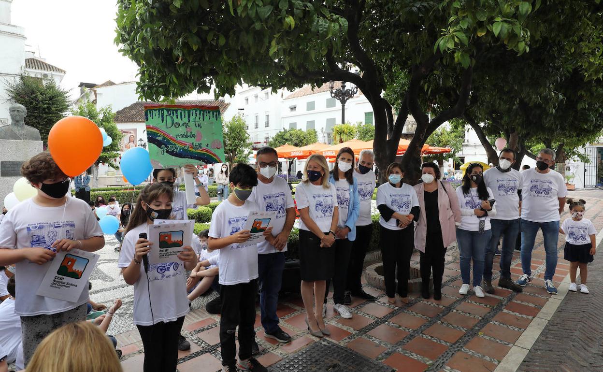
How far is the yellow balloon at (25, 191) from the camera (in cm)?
435.2
